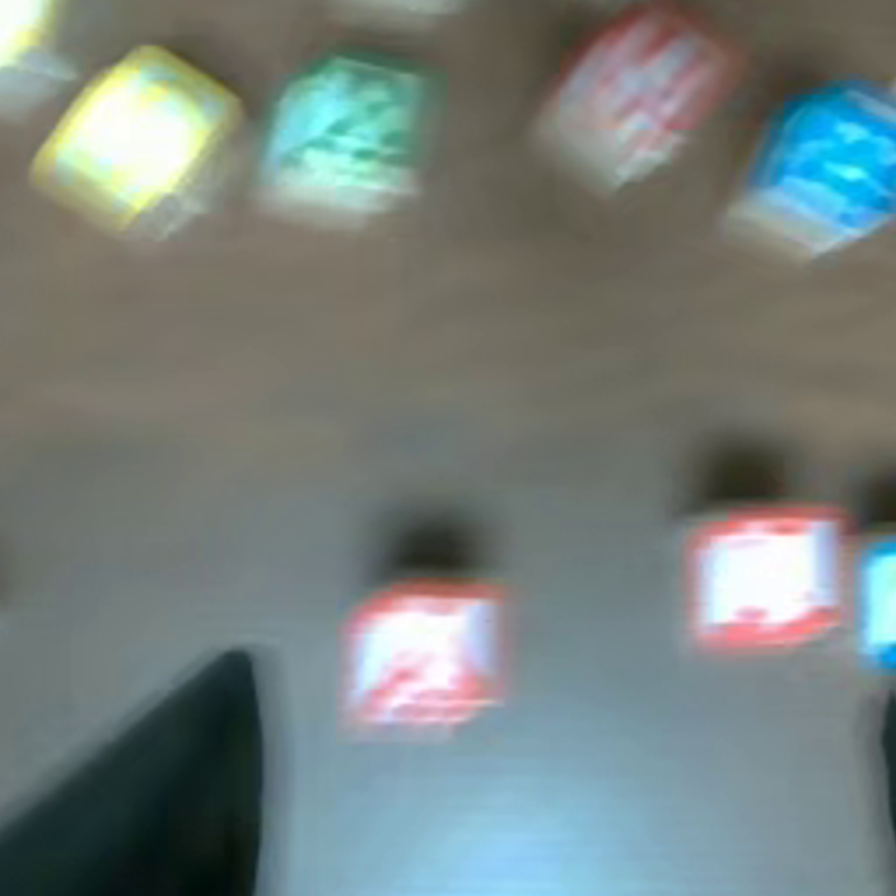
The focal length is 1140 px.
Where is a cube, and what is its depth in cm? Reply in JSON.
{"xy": [127, 166], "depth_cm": 28.5}
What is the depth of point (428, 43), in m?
0.326
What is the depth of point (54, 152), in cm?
31.4
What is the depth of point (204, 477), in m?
0.307
